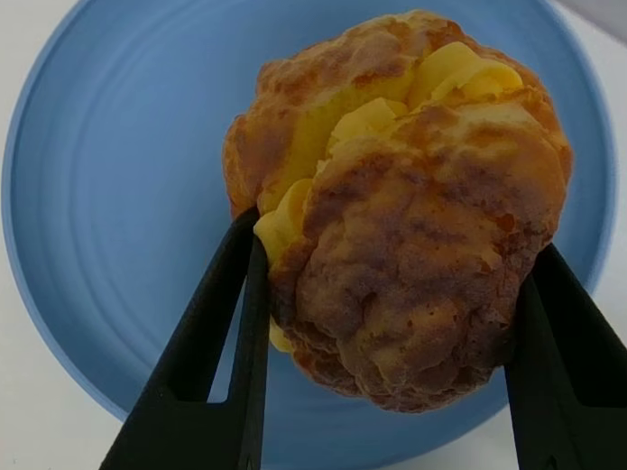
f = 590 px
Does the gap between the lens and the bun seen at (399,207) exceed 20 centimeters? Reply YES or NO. NO
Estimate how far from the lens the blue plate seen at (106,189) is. 22.2 centimeters
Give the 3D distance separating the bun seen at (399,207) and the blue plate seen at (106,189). 15.3 centimeters
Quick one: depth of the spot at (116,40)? 23.0 centimeters
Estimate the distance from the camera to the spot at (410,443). 18.6 centimeters
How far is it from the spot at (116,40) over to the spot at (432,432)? 18.6 centimeters
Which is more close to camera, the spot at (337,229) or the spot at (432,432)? The spot at (337,229)
